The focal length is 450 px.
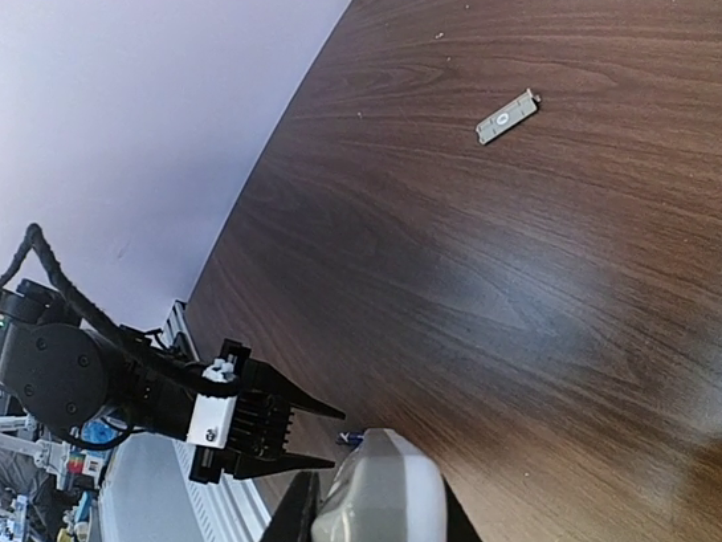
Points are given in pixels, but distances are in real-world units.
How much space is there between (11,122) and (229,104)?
0.406 meters

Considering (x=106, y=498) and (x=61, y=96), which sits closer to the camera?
(x=61, y=96)

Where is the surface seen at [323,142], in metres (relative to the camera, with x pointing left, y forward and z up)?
(0.050, 0.587, 0.172)

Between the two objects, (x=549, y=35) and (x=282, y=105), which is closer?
(x=549, y=35)

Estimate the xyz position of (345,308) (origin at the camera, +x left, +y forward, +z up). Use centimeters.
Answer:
(1.5, 41.8, -3.4)

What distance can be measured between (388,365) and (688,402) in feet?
0.728

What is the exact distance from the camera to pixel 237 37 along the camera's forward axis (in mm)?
734

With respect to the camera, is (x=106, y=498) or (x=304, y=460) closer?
(x=304, y=460)

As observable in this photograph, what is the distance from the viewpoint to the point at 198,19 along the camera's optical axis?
2.252 feet

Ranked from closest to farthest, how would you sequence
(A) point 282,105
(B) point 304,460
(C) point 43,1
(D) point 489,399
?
(D) point 489,399
(B) point 304,460
(C) point 43,1
(A) point 282,105

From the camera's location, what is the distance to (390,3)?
61.5cm

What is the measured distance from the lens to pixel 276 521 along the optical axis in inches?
2.84

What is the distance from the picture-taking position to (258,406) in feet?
0.707

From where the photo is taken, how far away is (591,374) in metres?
0.224

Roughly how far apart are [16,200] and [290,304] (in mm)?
555

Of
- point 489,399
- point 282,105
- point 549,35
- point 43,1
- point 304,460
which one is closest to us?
point 489,399

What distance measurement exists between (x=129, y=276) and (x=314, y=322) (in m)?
0.500

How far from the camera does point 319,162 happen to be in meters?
0.575

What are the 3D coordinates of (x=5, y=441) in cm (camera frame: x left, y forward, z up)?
(113.8, 106.3, -56.3)

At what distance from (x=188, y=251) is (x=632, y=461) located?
2.580 ft

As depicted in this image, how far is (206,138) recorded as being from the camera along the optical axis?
2.505 ft

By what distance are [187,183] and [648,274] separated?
2.457ft

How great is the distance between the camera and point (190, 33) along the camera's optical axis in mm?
688
